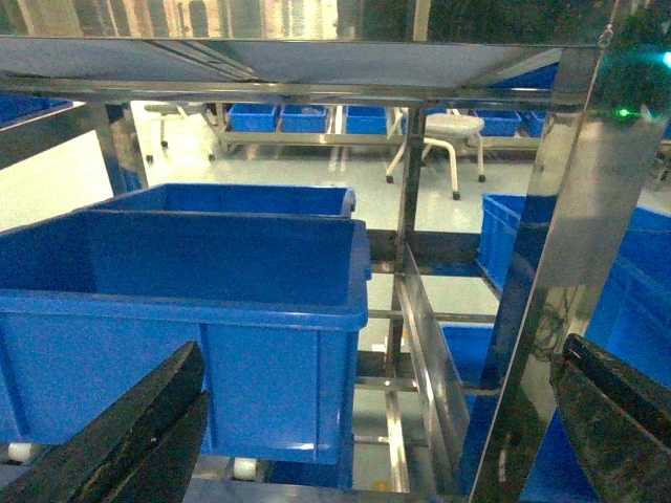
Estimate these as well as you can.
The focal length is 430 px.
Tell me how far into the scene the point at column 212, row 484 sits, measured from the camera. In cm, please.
39.7 cm
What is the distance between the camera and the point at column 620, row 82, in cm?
17.4 cm
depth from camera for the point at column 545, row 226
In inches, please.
8.6 in
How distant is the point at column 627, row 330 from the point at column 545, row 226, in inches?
11.5 in
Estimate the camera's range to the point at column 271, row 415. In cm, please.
39.1 cm
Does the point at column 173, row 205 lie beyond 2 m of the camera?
nope
